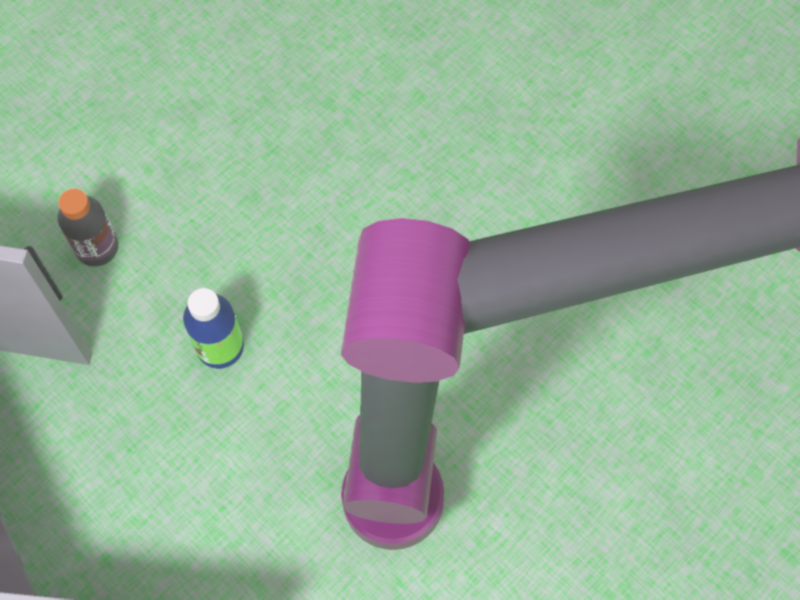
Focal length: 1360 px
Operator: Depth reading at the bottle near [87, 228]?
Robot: 1.4 m.
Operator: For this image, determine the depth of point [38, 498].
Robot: 1.4 m.
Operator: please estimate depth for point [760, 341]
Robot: 1.5 m.
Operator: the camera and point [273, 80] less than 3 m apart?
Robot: Yes.
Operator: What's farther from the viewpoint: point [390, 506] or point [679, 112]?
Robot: Point [679, 112].
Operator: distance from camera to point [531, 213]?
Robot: 1.5 m.
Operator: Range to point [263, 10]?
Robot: 1.6 m.
